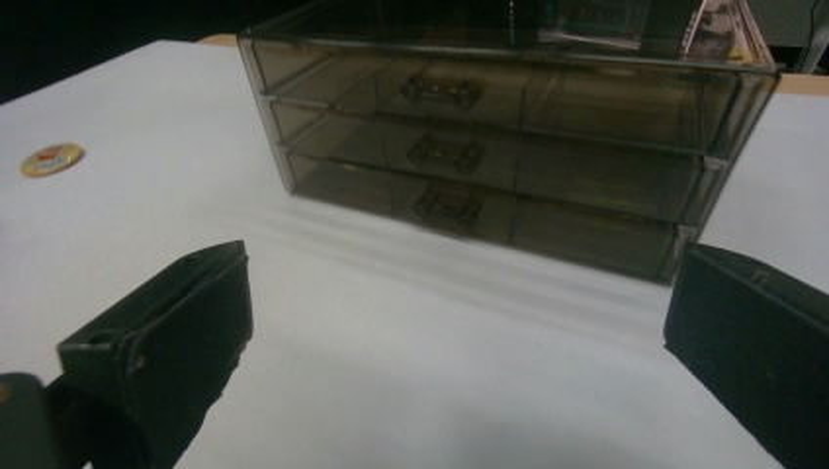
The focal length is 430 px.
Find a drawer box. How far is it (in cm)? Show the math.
Location: (499, 147)
Edges: (268, 141), (745, 141)
Size in pixels = 745 − 268 = 477 px
Real size ≈ 23.6 cm
Distance = focal length × real size ÷ size in pixels = 430 × 23.6 ÷ 477 = 21.3 cm
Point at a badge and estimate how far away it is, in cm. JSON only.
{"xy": [51, 157], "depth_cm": 34.8}
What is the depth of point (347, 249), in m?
0.243
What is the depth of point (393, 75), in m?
0.197
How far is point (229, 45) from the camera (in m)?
0.605
